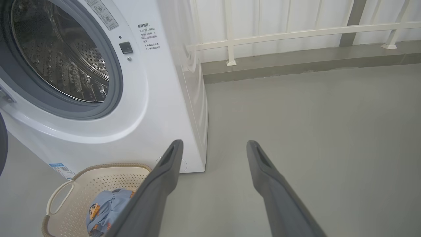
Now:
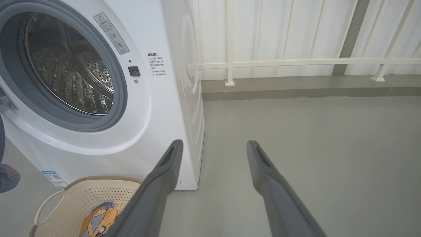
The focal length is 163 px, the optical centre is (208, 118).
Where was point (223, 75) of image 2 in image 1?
[224, 55]
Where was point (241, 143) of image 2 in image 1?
[247, 123]
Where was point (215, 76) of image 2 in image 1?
[215, 57]
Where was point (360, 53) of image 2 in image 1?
[369, 19]
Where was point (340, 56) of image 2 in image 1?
[348, 23]
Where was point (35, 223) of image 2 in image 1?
[47, 213]
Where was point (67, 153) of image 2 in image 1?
[71, 143]
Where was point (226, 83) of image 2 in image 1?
[227, 63]
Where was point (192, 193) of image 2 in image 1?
[200, 175]
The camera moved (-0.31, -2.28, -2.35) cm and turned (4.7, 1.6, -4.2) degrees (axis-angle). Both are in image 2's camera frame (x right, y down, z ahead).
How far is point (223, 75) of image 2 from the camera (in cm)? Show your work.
In image 1: (224, 55)
Lens distortion: small
Corrected for the turn = (224, 55) rotated by (-4.7, -1.6, 4.2) degrees = (223, 71)
Shift in y = 71 - 75 = -4 px, too small to triangulate
Depth by eye: about 118.3 cm
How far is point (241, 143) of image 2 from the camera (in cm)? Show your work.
In image 1: (247, 123)
Lens distortion: small
Corrected for the turn = (247, 123) rotated by (-4.7, -1.6, 4.2) degrees = (242, 139)
Shift in y = 139 - 143 = -4 px, too small to triangulate
Depth by eye: about 76.0 cm
